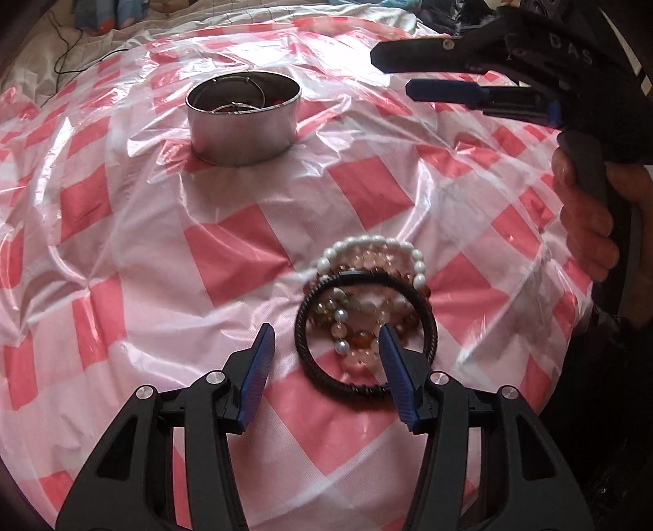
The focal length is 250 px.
Looking through the camera, the spot at (300, 50) is about 12 in away.
Seen from the camera, of the spot at (234, 198) and the spot at (500, 142) the further one is the spot at (500, 142).
The camera sees the spot at (383, 311) at a depth of 6 in.
A straight line from the spot at (324, 286) to the spot at (144, 332) would be 4 in long.
